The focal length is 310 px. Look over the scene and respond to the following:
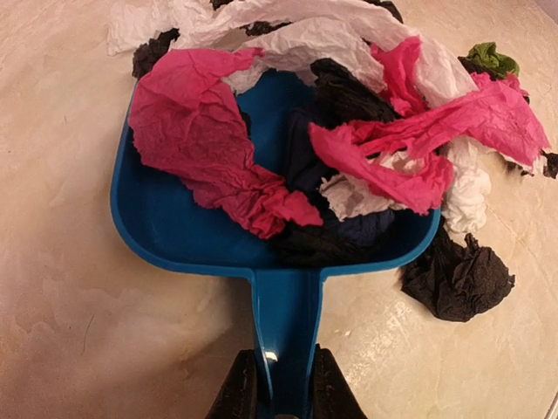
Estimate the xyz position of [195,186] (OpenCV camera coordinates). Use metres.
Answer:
(-0.027, -0.008, 0.098)

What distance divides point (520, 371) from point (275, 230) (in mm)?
146

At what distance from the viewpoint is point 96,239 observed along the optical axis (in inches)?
4.20

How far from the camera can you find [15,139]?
0.376 feet

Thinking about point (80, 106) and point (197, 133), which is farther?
point (80, 106)

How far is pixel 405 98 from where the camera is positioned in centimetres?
7.7

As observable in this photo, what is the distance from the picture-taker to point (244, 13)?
95mm

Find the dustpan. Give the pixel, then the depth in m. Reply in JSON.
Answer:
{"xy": [175, 217], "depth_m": 0.106}

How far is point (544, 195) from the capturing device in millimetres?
143

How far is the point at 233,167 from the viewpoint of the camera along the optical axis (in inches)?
3.63

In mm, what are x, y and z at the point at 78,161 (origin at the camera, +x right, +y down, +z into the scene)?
(-89, -21, 115)

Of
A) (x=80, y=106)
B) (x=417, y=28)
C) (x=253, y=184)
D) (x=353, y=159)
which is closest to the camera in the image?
(x=353, y=159)

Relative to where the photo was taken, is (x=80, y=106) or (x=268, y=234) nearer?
(x=268, y=234)

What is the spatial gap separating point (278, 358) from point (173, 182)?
7.0cm

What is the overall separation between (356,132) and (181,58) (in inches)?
2.04

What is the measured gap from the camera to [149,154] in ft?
0.272

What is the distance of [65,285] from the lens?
0.325ft

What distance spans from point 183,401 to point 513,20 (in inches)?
16.18
